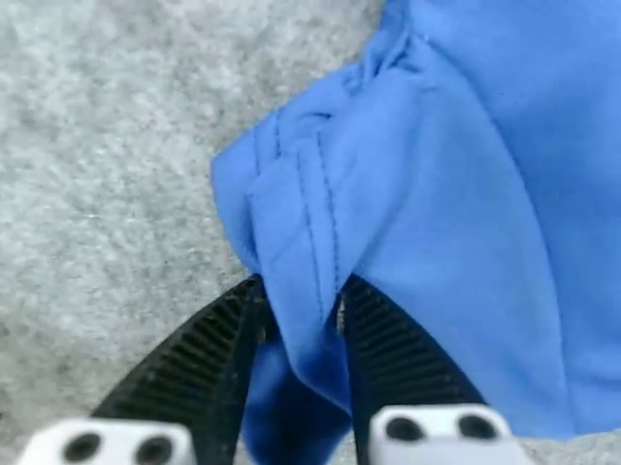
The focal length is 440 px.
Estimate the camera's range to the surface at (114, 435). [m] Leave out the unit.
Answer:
0.073
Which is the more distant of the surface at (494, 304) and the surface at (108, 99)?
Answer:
surface at (494, 304)
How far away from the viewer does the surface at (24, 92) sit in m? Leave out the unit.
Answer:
0.098
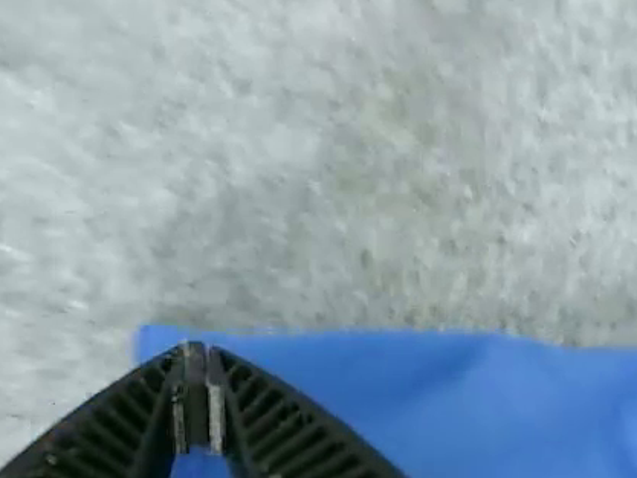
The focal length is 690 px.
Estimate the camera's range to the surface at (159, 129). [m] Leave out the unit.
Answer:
0.154
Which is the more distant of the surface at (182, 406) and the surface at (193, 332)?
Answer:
surface at (193, 332)
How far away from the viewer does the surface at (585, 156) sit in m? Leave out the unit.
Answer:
0.196
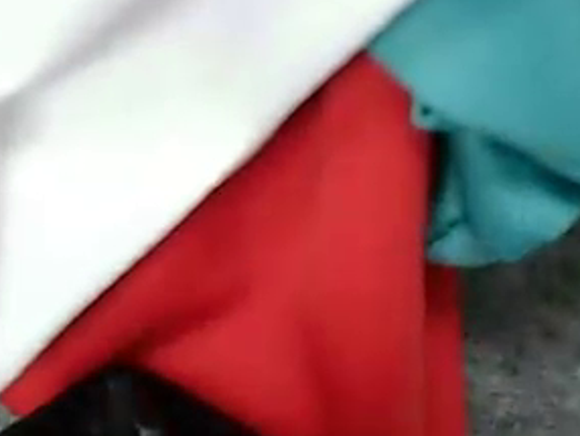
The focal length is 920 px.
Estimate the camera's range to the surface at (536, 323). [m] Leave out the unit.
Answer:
0.132
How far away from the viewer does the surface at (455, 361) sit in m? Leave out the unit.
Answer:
0.125
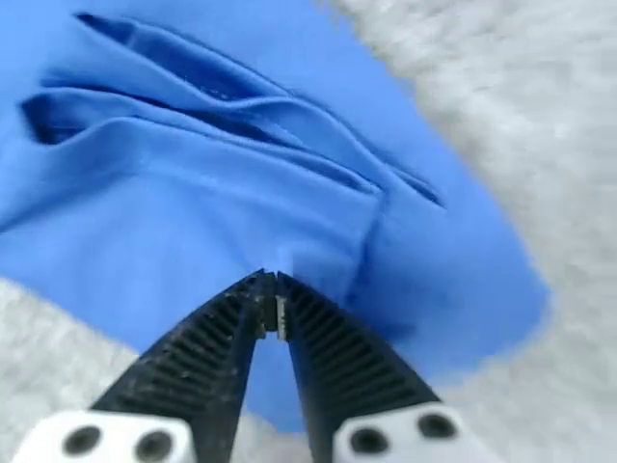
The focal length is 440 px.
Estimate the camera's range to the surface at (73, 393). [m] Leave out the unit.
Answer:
0.185
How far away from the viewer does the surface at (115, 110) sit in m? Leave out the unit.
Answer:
0.127
